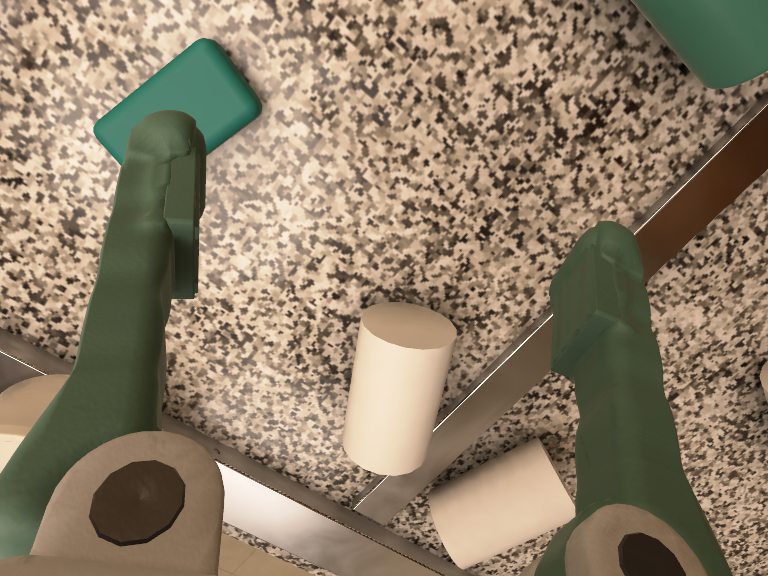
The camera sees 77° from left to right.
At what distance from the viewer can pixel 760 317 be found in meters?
0.404

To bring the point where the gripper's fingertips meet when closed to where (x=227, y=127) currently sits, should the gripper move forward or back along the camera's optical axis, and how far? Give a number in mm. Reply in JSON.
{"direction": "forward", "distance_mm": 159}

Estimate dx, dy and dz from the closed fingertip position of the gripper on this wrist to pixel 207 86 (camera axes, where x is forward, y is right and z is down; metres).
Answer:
(0.148, -0.107, -0.098)

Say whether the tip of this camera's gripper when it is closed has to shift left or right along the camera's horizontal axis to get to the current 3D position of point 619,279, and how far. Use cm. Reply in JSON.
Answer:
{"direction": "right", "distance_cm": 5.4}

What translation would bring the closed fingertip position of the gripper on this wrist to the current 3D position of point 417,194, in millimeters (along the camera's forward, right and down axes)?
(209, 21, -46)

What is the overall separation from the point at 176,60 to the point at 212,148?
0.051 meters

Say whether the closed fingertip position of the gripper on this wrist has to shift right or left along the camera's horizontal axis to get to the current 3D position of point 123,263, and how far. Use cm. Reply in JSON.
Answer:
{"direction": "left", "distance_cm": 4.8}

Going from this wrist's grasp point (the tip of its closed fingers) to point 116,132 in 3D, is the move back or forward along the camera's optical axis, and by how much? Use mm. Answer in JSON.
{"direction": "forward", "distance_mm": 156}

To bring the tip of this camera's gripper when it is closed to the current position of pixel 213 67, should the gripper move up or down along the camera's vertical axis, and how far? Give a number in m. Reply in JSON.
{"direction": "up", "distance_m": 0.107}

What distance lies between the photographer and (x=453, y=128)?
1.069ft

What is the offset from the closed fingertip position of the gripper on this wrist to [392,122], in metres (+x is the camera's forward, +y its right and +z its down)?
(0.188, 0.002, -0.090)

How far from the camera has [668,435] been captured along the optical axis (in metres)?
0.085

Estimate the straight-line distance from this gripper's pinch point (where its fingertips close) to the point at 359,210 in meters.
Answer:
0.215

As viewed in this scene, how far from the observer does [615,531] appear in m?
0.065

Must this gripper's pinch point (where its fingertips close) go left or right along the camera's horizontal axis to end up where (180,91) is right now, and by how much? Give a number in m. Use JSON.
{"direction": "left", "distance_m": 0.123}

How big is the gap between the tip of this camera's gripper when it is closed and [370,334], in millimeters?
199

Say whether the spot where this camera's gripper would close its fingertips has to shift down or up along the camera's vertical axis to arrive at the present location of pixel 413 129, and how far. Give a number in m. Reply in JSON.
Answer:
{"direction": "up", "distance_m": 0.086}

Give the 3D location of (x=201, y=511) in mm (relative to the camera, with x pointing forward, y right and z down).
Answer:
(54, -20, 25)

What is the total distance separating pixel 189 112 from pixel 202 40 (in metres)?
0.041

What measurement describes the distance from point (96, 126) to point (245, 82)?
9.3 centimetres
